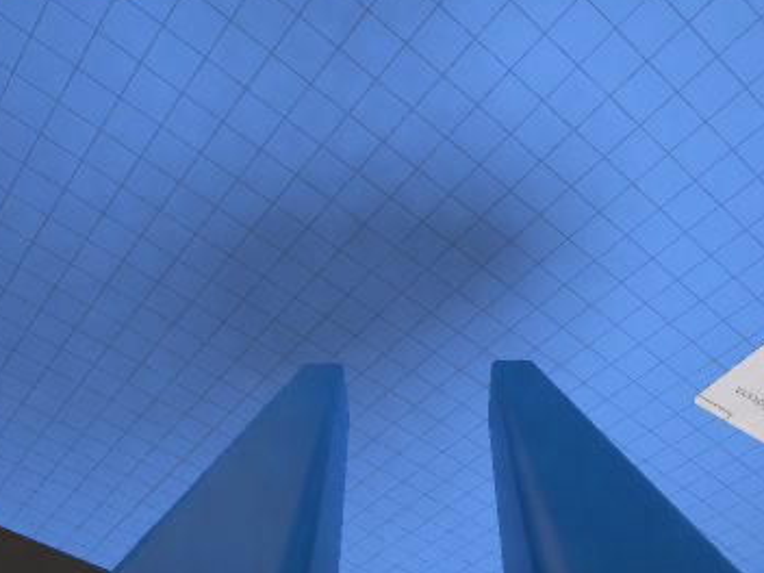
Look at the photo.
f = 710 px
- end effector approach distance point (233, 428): 12 cm
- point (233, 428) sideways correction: left by 7 cm
